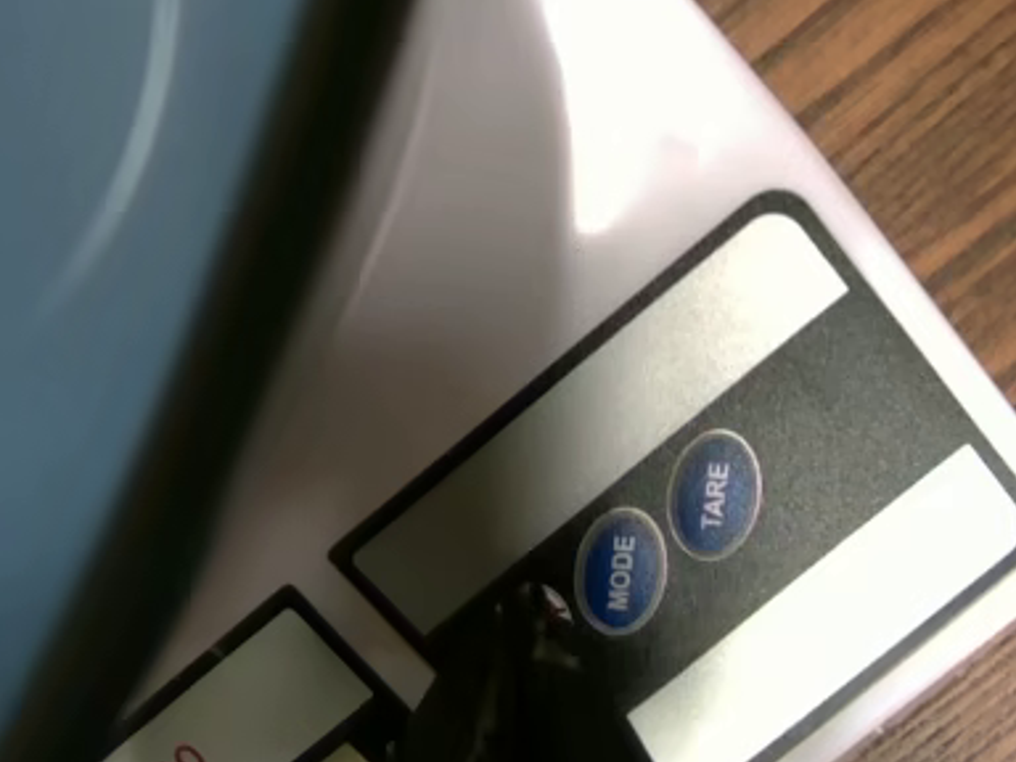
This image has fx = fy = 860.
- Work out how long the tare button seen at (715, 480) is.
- 1.5 centimeters
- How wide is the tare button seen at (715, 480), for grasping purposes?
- 1.1 centimeters
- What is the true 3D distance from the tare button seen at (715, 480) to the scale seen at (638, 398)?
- 1.4 centimeters
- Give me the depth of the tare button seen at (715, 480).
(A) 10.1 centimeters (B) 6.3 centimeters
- A
